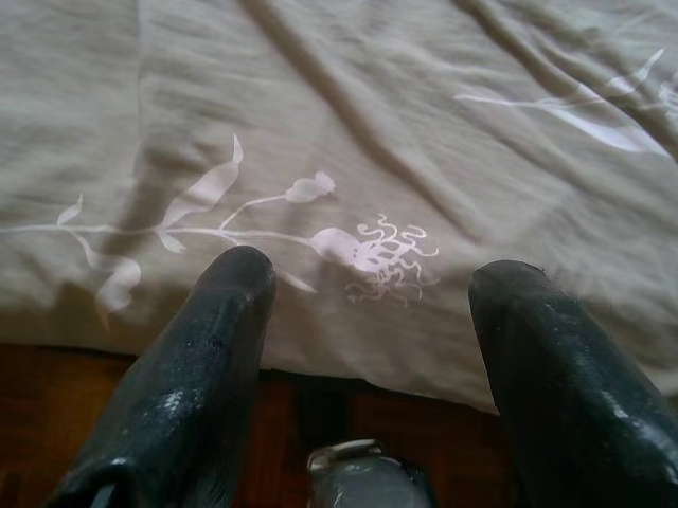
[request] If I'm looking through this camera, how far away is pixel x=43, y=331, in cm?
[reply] Depth: 23.6 cm.
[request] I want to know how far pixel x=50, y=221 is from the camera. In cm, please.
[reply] Estimated at 22.7 cm.
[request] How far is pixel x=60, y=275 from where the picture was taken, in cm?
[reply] Around 22.5 cm.
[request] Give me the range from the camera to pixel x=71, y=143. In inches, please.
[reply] The depth is 9.2 in.
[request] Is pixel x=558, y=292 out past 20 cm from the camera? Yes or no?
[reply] no
